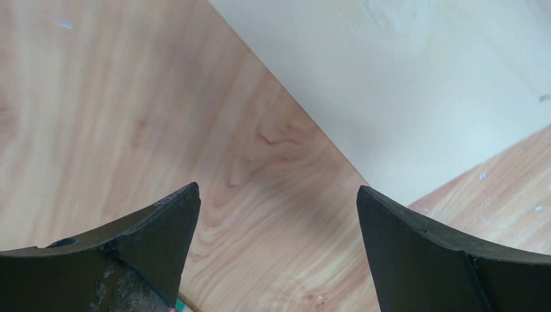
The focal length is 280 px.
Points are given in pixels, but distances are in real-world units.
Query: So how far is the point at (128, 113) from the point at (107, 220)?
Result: ~0.092 m
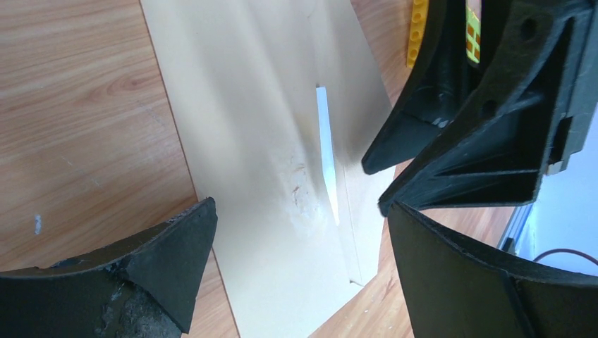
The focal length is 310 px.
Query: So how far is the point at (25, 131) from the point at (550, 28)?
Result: ~0.186 m
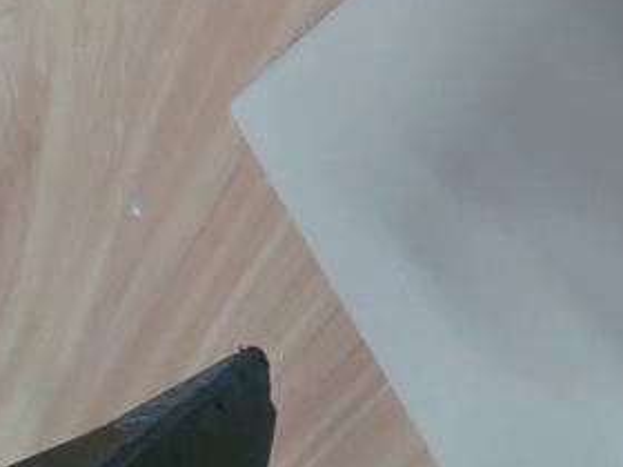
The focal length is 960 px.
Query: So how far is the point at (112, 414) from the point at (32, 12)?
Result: ~0.100 m
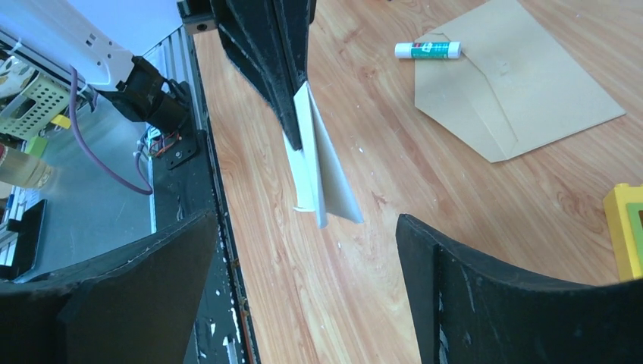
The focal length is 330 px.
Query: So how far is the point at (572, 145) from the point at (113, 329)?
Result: ~0.392 m
